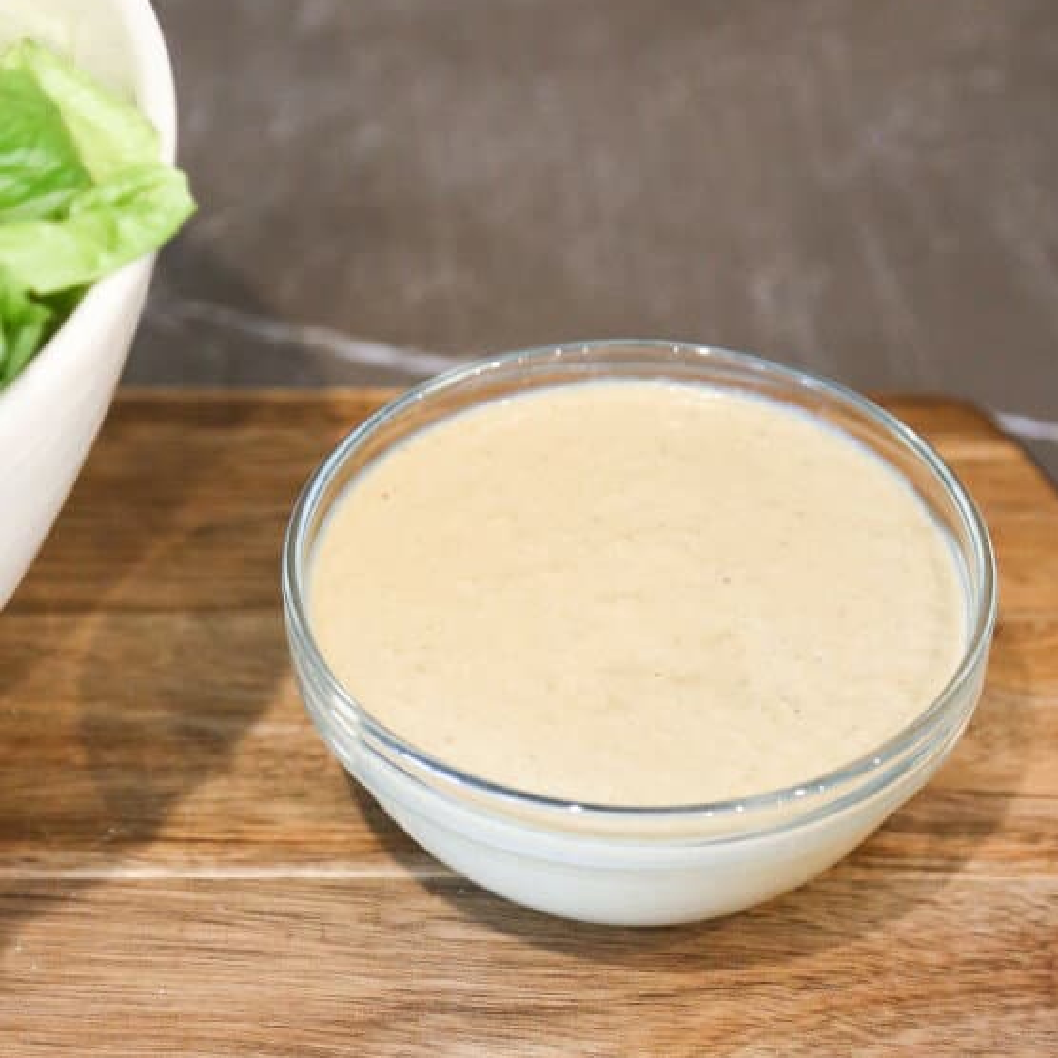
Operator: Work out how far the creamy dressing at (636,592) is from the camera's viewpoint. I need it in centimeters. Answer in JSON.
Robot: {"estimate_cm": 53.7}
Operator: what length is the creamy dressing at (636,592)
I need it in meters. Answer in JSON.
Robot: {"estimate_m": 0.108}
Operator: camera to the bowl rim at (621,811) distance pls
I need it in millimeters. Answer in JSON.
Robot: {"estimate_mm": 486}
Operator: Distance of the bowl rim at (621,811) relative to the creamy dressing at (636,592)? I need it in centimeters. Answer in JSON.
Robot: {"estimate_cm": 6.0}
